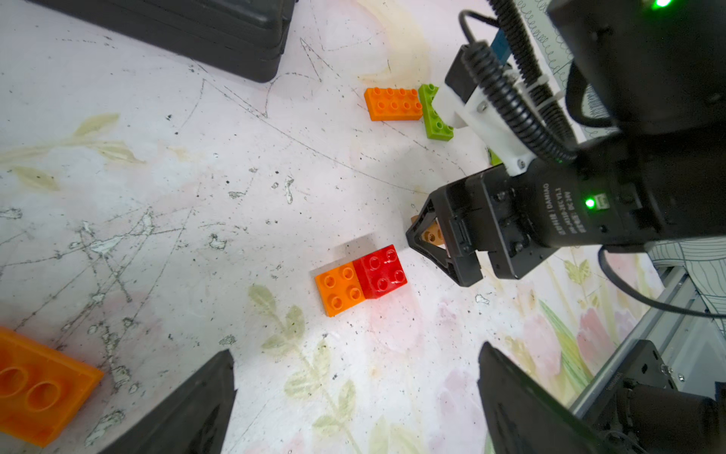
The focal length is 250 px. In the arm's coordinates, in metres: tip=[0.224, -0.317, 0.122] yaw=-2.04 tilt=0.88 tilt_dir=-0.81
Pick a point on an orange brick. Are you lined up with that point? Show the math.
Orange brick: pixel (391, 103)
Where the gripper would land, going straight down: (304, 342)
Gap right in the image: about 0.073 m
Gap up in the image: about 0.216 m
Image right, in the arm's axes = (cos(yaw), sin(yaw)) = (cos(-2.04), sin(-2.04)) = (-0.452, -0.892)
Image up, in the arm's axes = (-sin(yaw), cos(yaw)) = (0.892, -0.452)
Move = gap right * image right + gap up * image up = 0.073 * (-0.452, -0.892) + 0.216 * (0.892, -0.452) = (0.160, -0.163) m
New position = tip + move = (0.224, -0.317) + (0.160, -0.163) = (0.384, -0.480) m
Distance to move = sqrt(0.160^2 + (-0.163)^2) = 0.228 m
Lined up (within 0.02 m)? 0.228 >= 0.02, so no
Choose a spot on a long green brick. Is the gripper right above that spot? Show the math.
Long green brick: pixel (439, 133)
Where the gripper would land, going straight down: (304, 342)
Gap right in the image: about 0.137 m
Gap up in the image: about 0.201 m
Image right, in the arm's axes = (cos(yaw), sin(yaw)) = (cos(-2.04), sin(-2.04)) = (-0.452, -0.892)
Image up, in the arm's axes = (-sin(yaw), cos(yaw)) = (0.892, -0.452)
Move = gap right * image right + gap up * image up = 0.137 * (-0.452, -0.892) + 0.201 * (0.892, -0.452) = (0.117, -0.213) m
New position = tip + move = (0.224, -0.317) + (0.117, -0.213) = (0.341, -0.530) m
Distance to move = sqrt(0.117^2 + (-0.213)^2) = 0.243 m
Lined up (within 0.02 m)? 0.243 >= 0.02, so no
